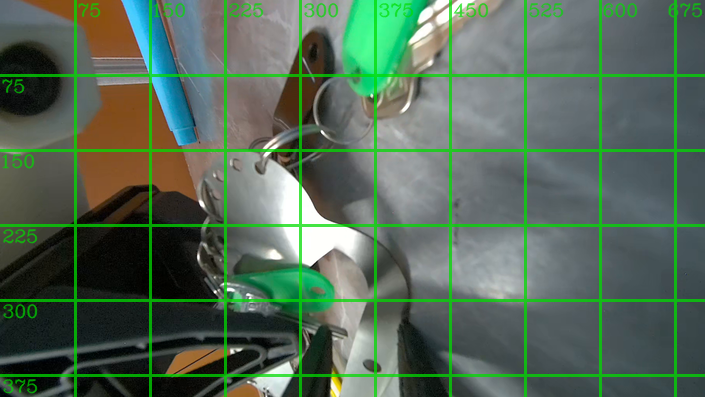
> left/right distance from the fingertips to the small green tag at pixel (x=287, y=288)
Left by 28 mm
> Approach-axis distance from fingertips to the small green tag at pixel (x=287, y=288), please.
10 mm
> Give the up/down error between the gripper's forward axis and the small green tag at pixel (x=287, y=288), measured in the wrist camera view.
Up by 12 mm
